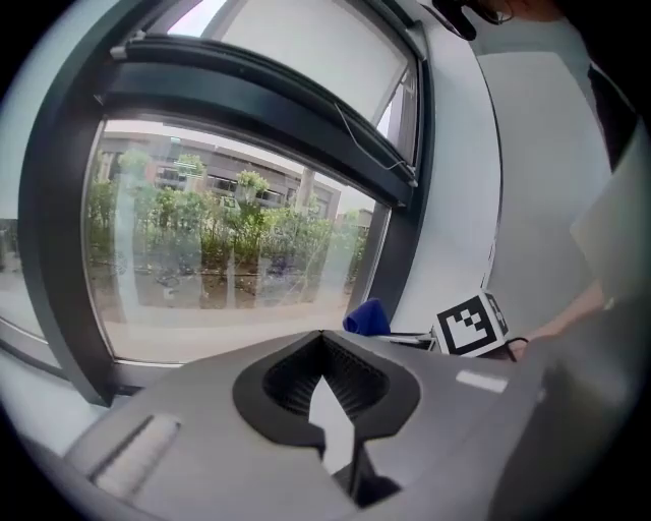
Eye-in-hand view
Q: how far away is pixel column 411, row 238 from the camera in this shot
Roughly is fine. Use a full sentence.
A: Along the camera's viewing axis, pixel column 411, row 238 is 0.51 m out.
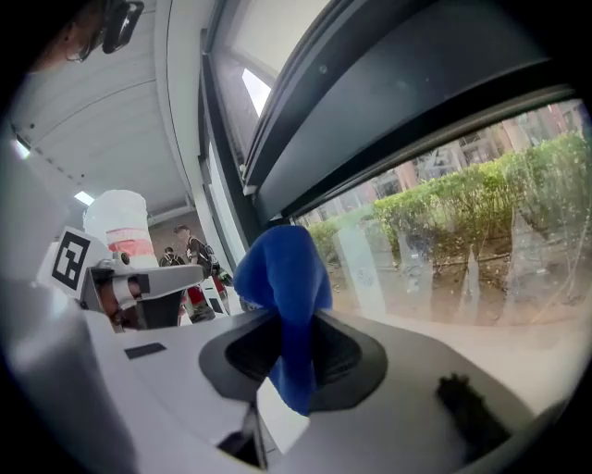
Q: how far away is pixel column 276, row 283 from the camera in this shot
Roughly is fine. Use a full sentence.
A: Along the camera's viewing axis, pixel column 276, row 283 is 0.09 m out.
